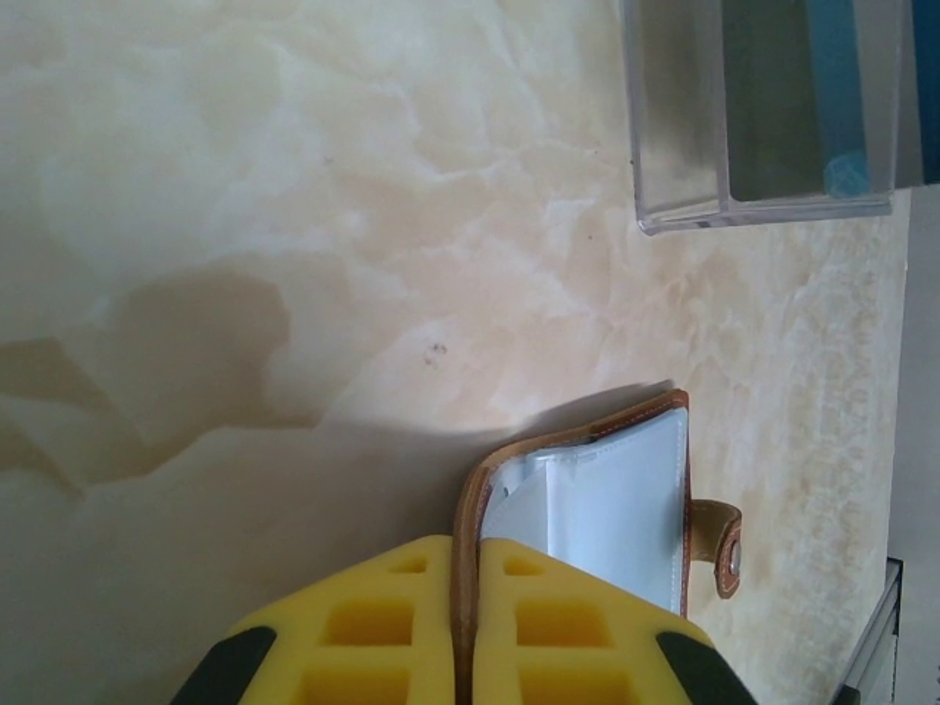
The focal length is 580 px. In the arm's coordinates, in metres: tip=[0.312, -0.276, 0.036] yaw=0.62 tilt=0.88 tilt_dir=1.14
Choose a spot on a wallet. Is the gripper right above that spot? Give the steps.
Wallet: at (595, 495)
Going straight down, the gripper lands at: (379, 533)
Gap right in the picture ~ 0.065 m
Gap up in the picture ~ -0.004 m
Picture right, in the arm's axes = (cos(yaw), sin(yaw)) = (cos(0.62), sin(0.62)) = (0.814, 0.581)
Picture up, in the arm's axes = (-sin(yaw), cos(yaw)) = (-0.581, 0.814)
Move = gap right * picture right + gap up * picture up = 0.065 * (0.814, 0.581) + (-0.004) * (-0.581, 0.814) = (0.055, 0.035) m
New position = tip + move = (0.312, -0.276) + (0.055, 0.035) = (0.367, -0.241) m
Distance to move = sqrt(0.055**2 + 0.035**2) = 0.065 m
Lined up (within 0.02 m)? 0.065 >= 0.02, so no
